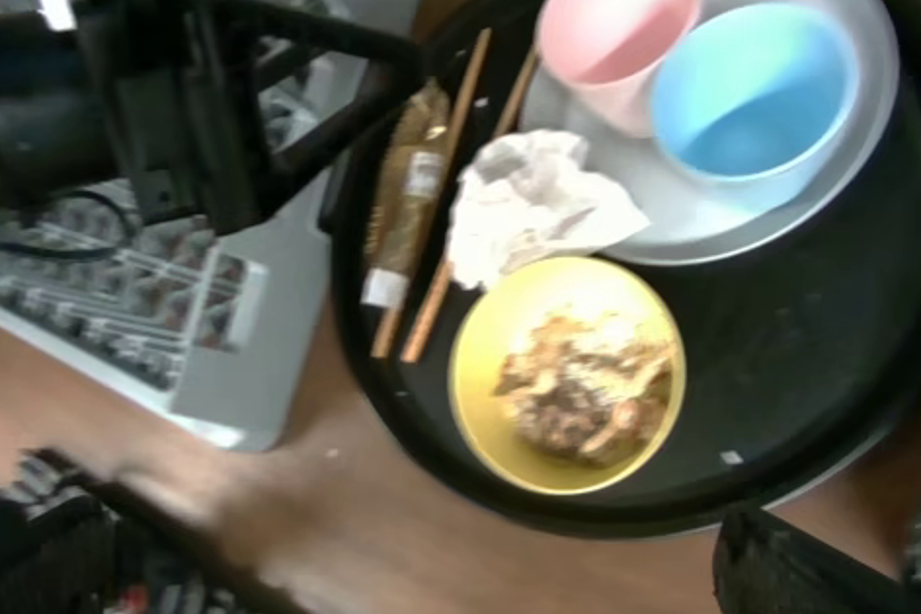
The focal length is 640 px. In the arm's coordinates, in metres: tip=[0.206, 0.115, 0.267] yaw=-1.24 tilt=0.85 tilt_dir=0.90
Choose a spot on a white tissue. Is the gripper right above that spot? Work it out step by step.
White tissue: pixel (539, 211)
Going straight down, the gripper lands at: (693, 487)
Gap right in the image ≈ -0.054 m
Gap up in the image ≈ 0.141 m
Image right, in the arm's axes = (cos(yaw), sin(yaw)) = (cos(-1.24), sin(-1.24)) = (0.325, -0.946)
Image up, in the arm's axes = (-sin(yaw), cos(yaw)) = (0.946, 0.325)
Move = gap right × image right + gap up × image up = -0.054 × (0.325, -0.946) + 0.141 × (0.946, 0.325) = (0.116, 0.097) m
New position = tip + move = (0.206, 0.115) + (0.116, 0.097) = (0.322, 0.212) m
Length of the move = √(0.116² + 0.097²) = 0.151 m
Lined up (within 0.02 m)? 0.151 ≥ 0.02, so no
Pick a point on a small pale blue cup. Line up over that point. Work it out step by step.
Small pale blue cup: pixel (756, 80)
Going straight down, the gripper lands at: (693, 487)
Gap right in the image ≈ 0.054 m
Gap up in the image ≈ 0.182 m
Image right, in the arm's axes = (cos(yaw), sin(yaw)) = (cos(-1.24), sin(-1.24)) = (0.325, -0.946)
Image up, in the arm's axes = (-sin(yaw), cos(yaw)) = (0.946, 0.325)
Move = gap right × image right + gap up × image up = 0.054 × (0.325, -0.946) + 0.182 × (0.946, 0.325) = (0.190, 0.008) m
New position = tip + move = (0.206, 0.115) + (0.190, 0.008) = (0.396, 0.123) m
Length of the move = √(0.190² + 0.008²) = 0.190 m
Lined up before moving (within 0.02 m)? 0.190 ≥ 0.02, so no
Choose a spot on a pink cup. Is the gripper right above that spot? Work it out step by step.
Pink cup: pixel (621, 8)
Going straight down, the gripper lands at: (693, 487)
Gap right in the image ≈ 0.002 m
Gap up in the image ≈ 0.228 m
Image right, in the arm's axes = (cos(yaw), sin(yaw)) = (cos(-1.24), sin(-1.24)) = (0.325, -0.946)
Image up, in the arm's axes = (-sin(yaw), cos(yaw)) = (0.946, 0.325)
Move = gap right × image right + gap up × image up = 0.002 × (0.325, -0.946) + 0.228 × (0.946, 0.325) = (0.216, 0.072) m
New position = tip + move = (0.206, 0.115) + (0.216, 0.072) = (0.422, 0.187) m
Length of the move = √(0.216² + 0.072²) = 0.228 m
Lined up (within 0.02 m)? 0.228 ≥ 0.02, so no
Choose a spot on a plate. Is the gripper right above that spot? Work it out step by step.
Plate: pixel (703, 227)
Going straight down, the gripper lands at: (693, 487)
Gap right in the image ≈ 0.019 m
Gap up in the image ≈ 0.135 m
Image right, in the arm's axes = (cos(yaw), sin(yaw)) = (cos(-1.24), sin(-1.24)) = (0.325, -0.946)
Image up, in the arm's axes = (-sin(yaw), cos(yaw)) = (0.946, 0.325)
Move = gap right × image right + gap up × image up = 0.019 × (0.325, -0.946) + 0.135 × (0.946, 0.325) = (0.134, 0.026) m
New position = tip + move = (0.206, 0.115) + (0.134, 0.026) = (0.340, 0.141) m
Length of the move = √(0.134² + 0.026²) = 0.136 m
Lined up (within 0.02 m)? 0.136 ≥ 0.02, so no
